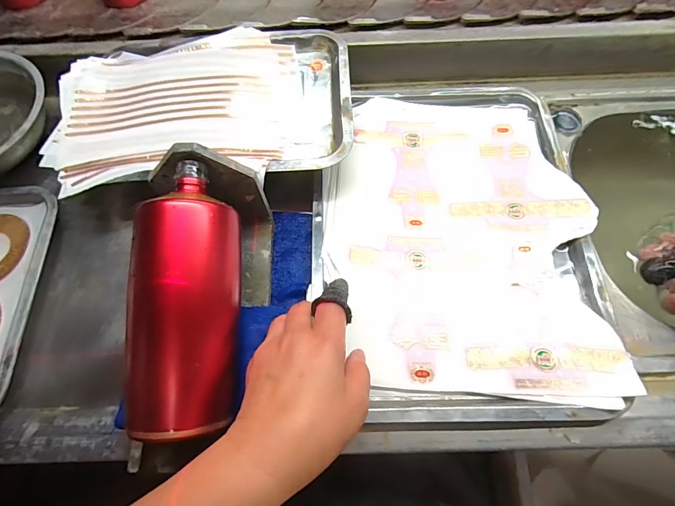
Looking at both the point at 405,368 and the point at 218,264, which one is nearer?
the point at 218,264

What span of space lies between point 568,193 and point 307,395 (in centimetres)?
34.9

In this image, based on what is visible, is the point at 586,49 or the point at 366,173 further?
the point at 586,49

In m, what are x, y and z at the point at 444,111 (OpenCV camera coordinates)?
(0.132, -0.174, 0.463)

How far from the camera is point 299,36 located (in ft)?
1.49

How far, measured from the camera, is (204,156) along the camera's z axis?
1.029ft

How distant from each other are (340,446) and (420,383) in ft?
0.43

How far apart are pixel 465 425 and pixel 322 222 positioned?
233 millimetres

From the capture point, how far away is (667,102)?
1.633ft

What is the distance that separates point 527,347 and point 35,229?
0.52m

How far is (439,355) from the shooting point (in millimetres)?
347

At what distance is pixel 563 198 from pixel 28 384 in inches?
22.35

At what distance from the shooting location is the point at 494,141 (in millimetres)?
446

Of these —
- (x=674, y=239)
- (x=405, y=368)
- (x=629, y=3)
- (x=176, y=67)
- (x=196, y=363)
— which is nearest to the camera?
(x=196, y=363)

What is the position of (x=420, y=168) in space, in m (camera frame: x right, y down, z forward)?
(0.096, -0.098, 0.432)

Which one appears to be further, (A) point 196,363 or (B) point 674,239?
(B) point 674,239

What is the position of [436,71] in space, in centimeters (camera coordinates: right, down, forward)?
(14.1, -25.9, 53.3)

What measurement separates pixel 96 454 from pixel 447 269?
1.199 ft

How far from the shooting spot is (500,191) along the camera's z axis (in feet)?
1.37

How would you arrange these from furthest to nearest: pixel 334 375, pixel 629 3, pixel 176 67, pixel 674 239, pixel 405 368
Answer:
pixel 629 3
pixel 176 67
pixel 674 239
pixel 405 368
pixel 334 375

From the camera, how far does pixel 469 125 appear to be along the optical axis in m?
0.46

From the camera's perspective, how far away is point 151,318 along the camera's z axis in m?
0.27

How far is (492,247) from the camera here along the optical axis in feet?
1.29
